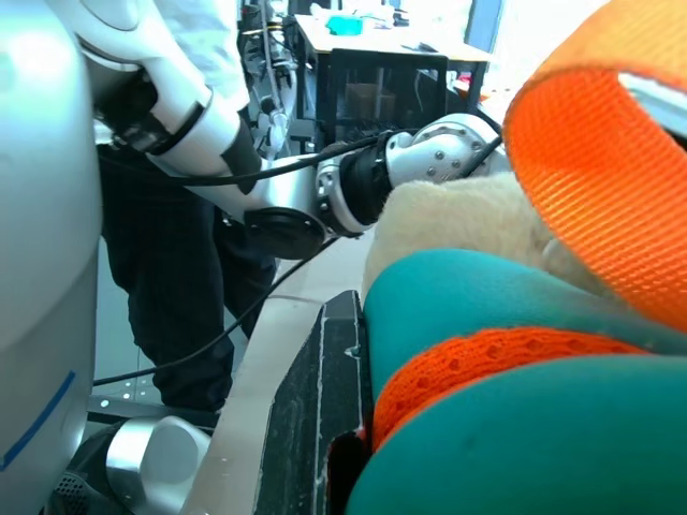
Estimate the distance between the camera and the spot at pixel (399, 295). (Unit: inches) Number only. 2.9
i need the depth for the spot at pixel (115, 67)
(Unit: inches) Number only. 9.1
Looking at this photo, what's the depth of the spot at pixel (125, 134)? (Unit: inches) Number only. 10.4
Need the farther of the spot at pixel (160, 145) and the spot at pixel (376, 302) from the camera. spot at pixel (160, 145)
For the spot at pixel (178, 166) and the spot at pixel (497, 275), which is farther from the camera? spot at pixel (178, 166)
